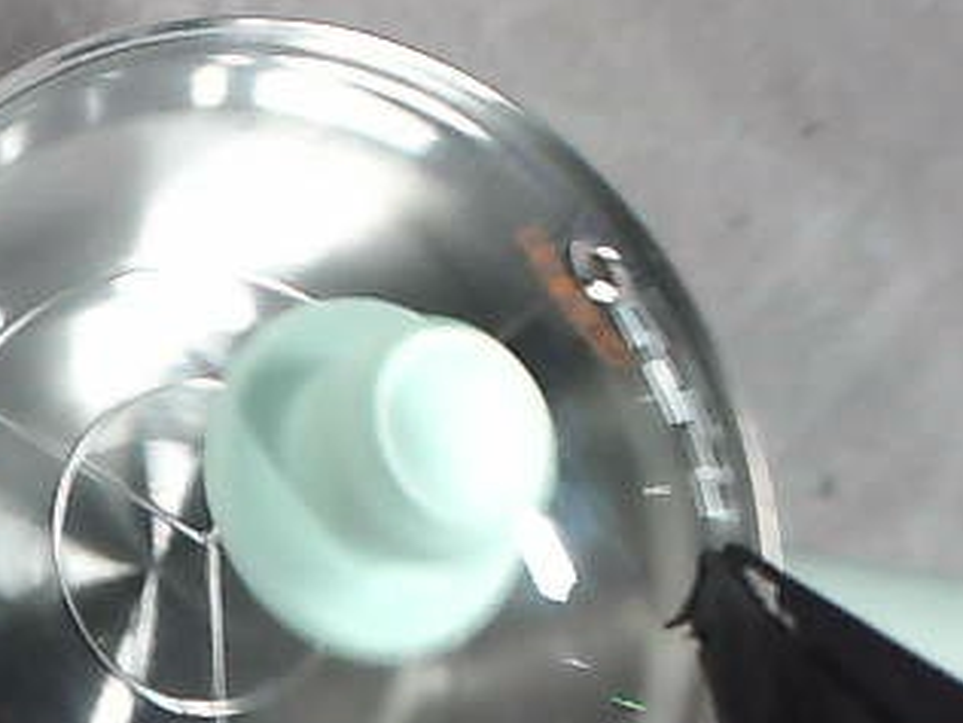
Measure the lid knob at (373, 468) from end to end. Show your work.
True size: about 4.5 cm
Endpoints: (307, 636), (434, 319)
Size in the image = sqrt((434 - 307)^2 + (636 - 319)^2) = 341 px
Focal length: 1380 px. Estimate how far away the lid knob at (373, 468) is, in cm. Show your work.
Distance = focal length * true size / size in the image = 1380 * 4.5 / 341 = 18.2 cm
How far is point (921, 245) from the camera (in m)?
0.48
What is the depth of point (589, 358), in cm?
24.1
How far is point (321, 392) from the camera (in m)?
0.18
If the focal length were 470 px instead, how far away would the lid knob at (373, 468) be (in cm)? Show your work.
Distance = focal length * true size / size in the image = 470 * 4.5 / 341 = 6.2 cm
